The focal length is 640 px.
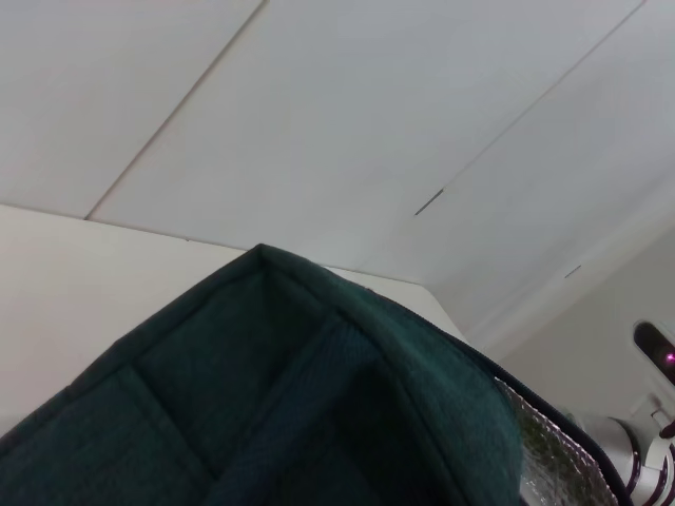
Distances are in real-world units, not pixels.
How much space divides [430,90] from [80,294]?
1.111 ft

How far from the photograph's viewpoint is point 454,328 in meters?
0.941

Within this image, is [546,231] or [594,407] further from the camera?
[594,407]

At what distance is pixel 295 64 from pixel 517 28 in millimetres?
226

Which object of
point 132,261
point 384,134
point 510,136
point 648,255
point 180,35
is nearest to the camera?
point 180,35

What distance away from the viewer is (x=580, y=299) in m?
1.762

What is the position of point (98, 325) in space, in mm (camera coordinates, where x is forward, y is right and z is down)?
(402, -144, 43)

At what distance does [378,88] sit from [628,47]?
346 millimetres

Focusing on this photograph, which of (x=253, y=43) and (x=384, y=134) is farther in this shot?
(x=384, y=134)

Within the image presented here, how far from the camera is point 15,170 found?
1.307 ft

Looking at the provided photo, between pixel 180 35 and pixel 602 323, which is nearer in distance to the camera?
pixel 180 35

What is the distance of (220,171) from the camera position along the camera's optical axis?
503 millimetres

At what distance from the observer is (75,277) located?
0.417 metres

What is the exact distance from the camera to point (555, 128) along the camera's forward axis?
77.0 cm

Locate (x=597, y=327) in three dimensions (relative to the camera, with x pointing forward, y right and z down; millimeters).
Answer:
(1763, 725, 194)

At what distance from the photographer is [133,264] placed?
1.553 feet

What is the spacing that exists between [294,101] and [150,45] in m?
0.131

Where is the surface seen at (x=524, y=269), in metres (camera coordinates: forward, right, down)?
(1.188, 0.357, 0.024)

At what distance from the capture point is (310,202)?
609 mm

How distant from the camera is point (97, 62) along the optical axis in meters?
0.369

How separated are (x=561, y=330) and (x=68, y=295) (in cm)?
162.6

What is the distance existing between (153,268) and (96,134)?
11.8 centimetres

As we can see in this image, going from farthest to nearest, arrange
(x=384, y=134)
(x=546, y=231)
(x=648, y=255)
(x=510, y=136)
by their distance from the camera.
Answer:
1. (x=648, y=255)
2. (x=546, y=231)
3. (x=510, y=136)
4. (x=384, y=134)
